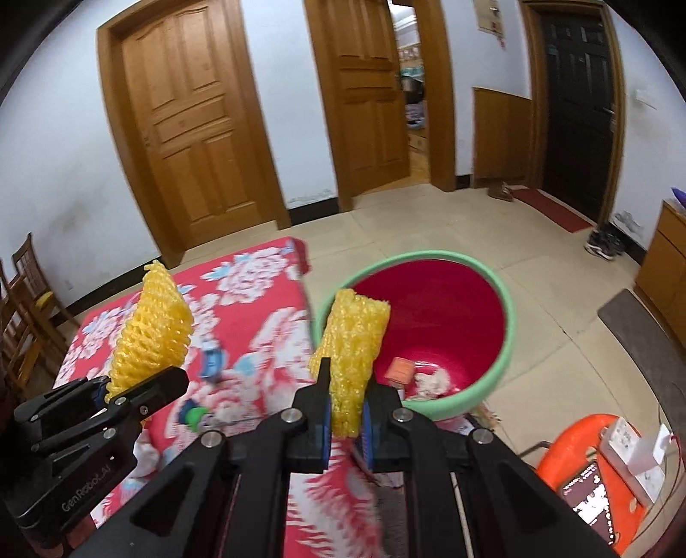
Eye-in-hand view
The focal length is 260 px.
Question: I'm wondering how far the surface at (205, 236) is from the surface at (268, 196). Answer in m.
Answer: approximately 0.635 m

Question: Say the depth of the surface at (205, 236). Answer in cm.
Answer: approximately 177.8 cm

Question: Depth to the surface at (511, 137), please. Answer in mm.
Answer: approximately 1598 mm

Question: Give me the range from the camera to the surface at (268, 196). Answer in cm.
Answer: approximately 157.0 cm

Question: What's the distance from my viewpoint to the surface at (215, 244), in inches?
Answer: approximately 69.3 in

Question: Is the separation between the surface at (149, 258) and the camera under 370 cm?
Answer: yes

